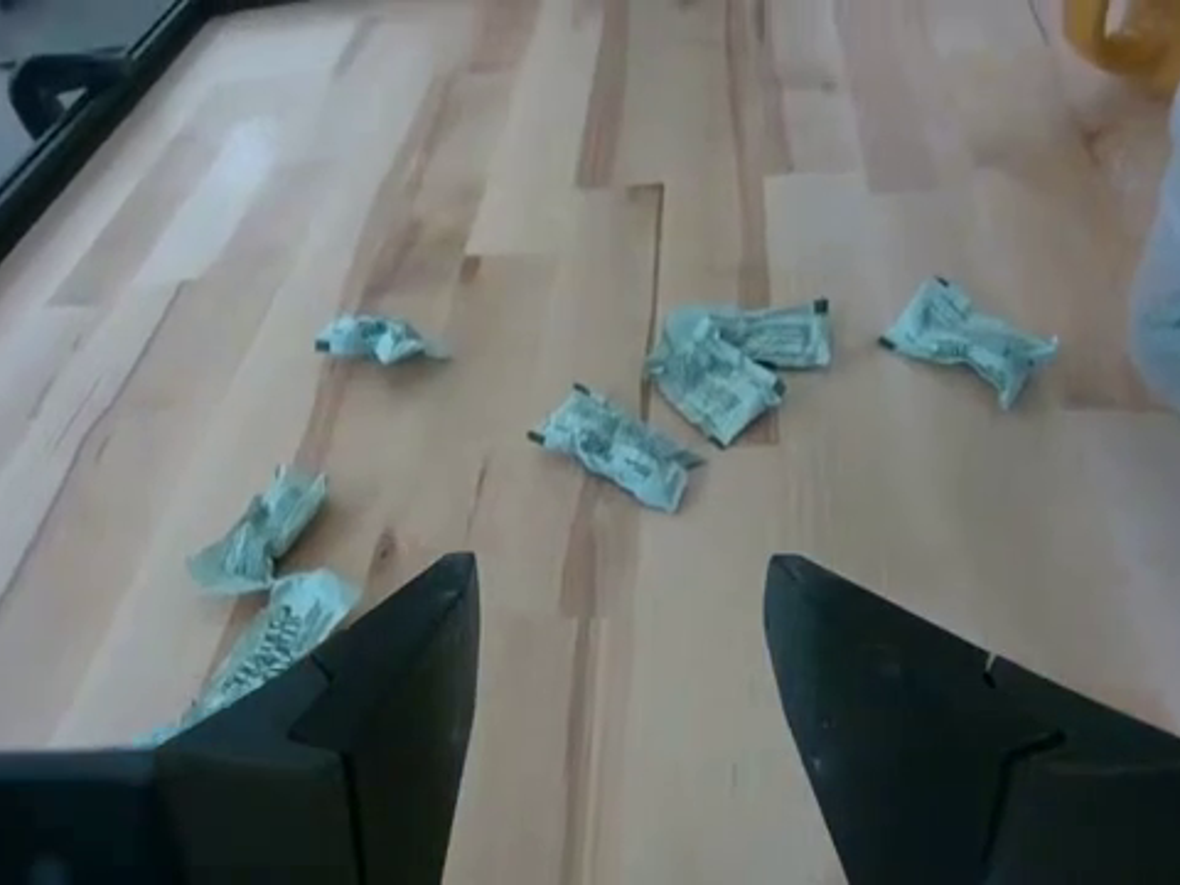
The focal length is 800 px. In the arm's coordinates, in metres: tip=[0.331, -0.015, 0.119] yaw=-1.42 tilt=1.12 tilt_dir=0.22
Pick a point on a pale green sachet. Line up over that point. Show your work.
Pale green sachet: pixel (942, 333)
Going straight down, the gripper lands at: (662, 855)
Error right in the picture ≈ 0.109 m
Error up in the picture ≈ 0.153 m
Picture right, in the arm's axes = (cos(yaw), sin(yaw)) = (cos(-1.42), sin(-1.42)) = (0.150, -0.989)
Picture up, in the arm's axes = (-sin(yaw), cos(yaw)) = (0.989, 0.150)
Move = error right × picture right + error up × picture up = 0.109 × (0.150, -0.989) + 0.153 × (0.989, 0.150) = (0.168, -0.085) m
Goal = tip + move = (0.331, -0.015) + (0.168, -0.085) = (0.499, -0.100) m
Length of the move = √(0.168² + (-0.085)²) = 0.188 m
Already lined up (within 0.02 m)? 0.188 ≥ 0.02, so no
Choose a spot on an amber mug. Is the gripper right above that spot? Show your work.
Amber mug: pixel (1144, 50)
Going straight down, the gripper lands at: (662, 855)
Error right in the picture ≈ 0.225 m
Error up in the picture ≈ 0.280 m
Picture right, in the arm's axes = (cos(yaw), sin(yaw)) = (cos(-1.42), sin(-1.42)) = (0.150, -0.989)
Picture up, in the arm's axes = (-sin(yaw), cos(yaw)) = (0.989, 0.150)
Move = error right × picture right + error up × picture up = 0.225 × (0.150, -0.989) + 0.280 × (0.989, 0.150) = (0.311, -0.181) m
Goal = tip + move = (0.331, -0.015) + (0.311, -0.181) = (0.642, -0.196) m
Length of the move = √(0.311² + (-0.181)²) = 0.360 m
Lined up (within 0.02 m)? 0.360 ≥ 0.02, so no
